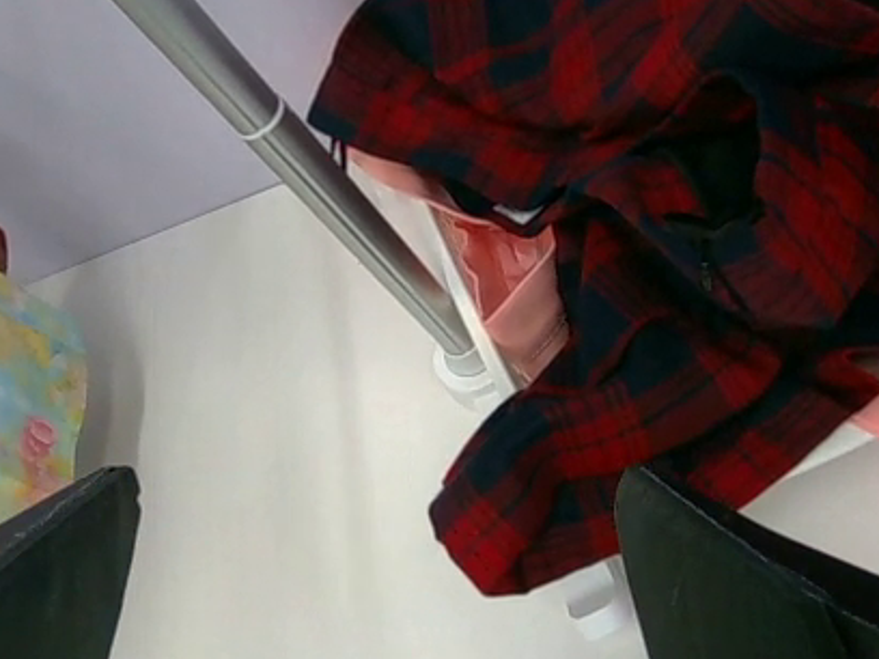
distance, fingertips to the dark red tartan garment at (772, 93) (cm) ... 23.7
